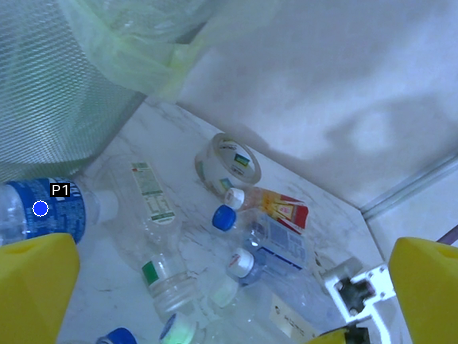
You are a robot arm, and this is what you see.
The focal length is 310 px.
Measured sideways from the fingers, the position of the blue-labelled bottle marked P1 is 14.5cm left.
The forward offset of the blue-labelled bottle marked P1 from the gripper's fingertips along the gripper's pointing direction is 11.0cm.
